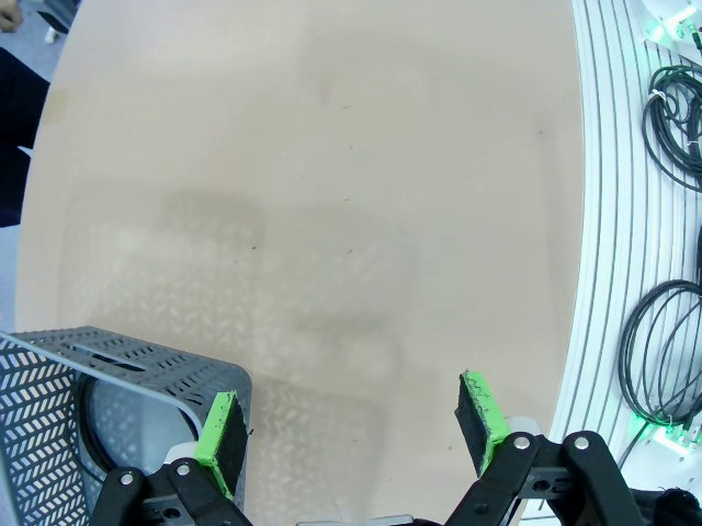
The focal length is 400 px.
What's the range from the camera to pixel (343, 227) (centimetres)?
33 centimetres, roughly.
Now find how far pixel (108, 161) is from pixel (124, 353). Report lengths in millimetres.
Around 198 millimetres.
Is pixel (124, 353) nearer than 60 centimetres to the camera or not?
yes
